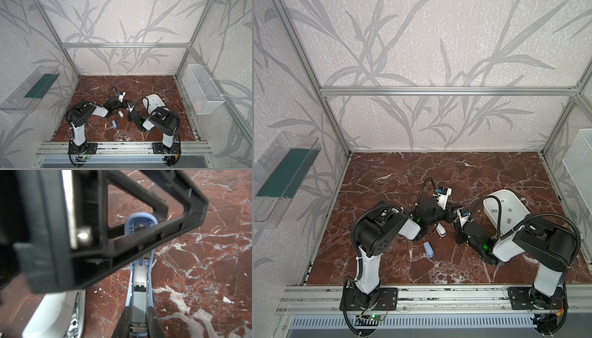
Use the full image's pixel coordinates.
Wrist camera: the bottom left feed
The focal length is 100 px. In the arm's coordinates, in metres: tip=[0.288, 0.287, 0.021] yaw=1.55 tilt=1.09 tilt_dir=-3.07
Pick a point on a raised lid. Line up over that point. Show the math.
Raised lid: at (129, 223)
Where the gripper would land: (136, 311)
Offset right in the picture ≈ 0.004 m
Offset up in the picture ≈ 0.050 m
Picture right, in the arm's axes = (cos(yaw), sin(yaw)) = (cos(1.55), sin(1.55)) = (0.021, 1.000)
Picture up, in the arm's axes = (-sin(yaw), cos(yaw)) = (-1.000, 0.021)
Move = offset right × picture right + offset up × picture up = 0.004 × (0.021, 1.000) + 0.050 × (-1.000, 0.021) = (-0.050, 0.005) m
New position = tip + move = (0.288, 0.287) + (-0.050, 0.005) = (0.238, 0.292) m
Length of the move = √((-0.050)² + 0.005²) = 0.050 m
Lined up to begin with (within 0.02 m)? 0.050 ≥ 0.02, so no
